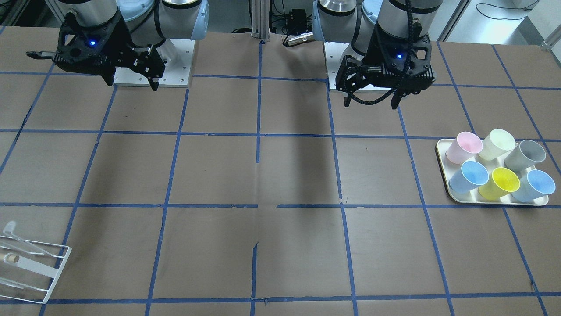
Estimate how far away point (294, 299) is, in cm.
73.9
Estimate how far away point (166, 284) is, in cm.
74.2
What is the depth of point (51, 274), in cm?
71.4
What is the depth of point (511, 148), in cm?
90.8
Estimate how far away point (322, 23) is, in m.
0.936
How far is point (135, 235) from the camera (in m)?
0.796
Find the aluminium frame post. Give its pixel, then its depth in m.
(260, 8), 1.089 m
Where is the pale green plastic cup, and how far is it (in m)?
(499, 141), 0.936 m
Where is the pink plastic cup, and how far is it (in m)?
(466, 143), 0.936 m
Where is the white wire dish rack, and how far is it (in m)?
(15, 260), 0.597 m
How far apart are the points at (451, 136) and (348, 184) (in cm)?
39.5
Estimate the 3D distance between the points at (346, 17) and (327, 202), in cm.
55.5
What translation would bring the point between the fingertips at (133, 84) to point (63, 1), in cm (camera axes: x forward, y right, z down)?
-20.9, 0.6, -6.2
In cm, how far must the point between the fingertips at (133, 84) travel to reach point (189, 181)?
33.6
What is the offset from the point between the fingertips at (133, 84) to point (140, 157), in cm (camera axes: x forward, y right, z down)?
28.5, -11.7, 14.7
